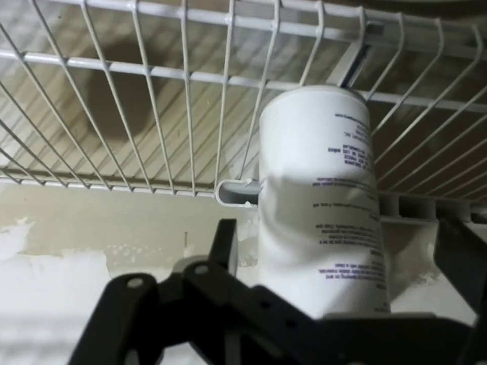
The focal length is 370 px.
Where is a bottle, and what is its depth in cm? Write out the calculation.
Pixel: (320, 203)
Edge pixels: (257, 207), (378, 198)
Size in pixels = √((378 − 257)² + (207 − 198)²) = 121 px
Physical size ≈ 7.6 cm
Depth = focal length × physical size / size in pixels = 370 × 7.6 / 121 = 23.2 cm
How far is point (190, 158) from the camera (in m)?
0.373
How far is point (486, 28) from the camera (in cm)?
22.8
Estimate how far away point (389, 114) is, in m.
0.284
